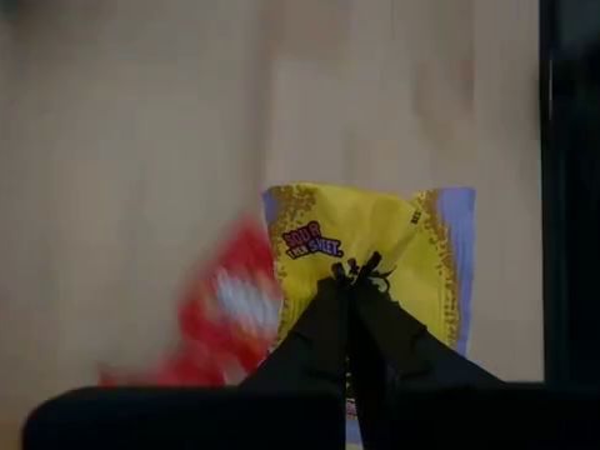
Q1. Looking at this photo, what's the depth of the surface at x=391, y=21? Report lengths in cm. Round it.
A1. Maybe 27 cm.

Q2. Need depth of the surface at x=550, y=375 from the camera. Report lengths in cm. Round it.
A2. 26 cm or so.

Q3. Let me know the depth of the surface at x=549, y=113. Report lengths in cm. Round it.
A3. 29 cm from the camera.

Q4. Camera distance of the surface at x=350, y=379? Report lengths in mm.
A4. That's 89 mm.

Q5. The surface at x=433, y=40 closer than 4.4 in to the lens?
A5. no

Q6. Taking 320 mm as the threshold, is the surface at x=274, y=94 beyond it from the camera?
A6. no

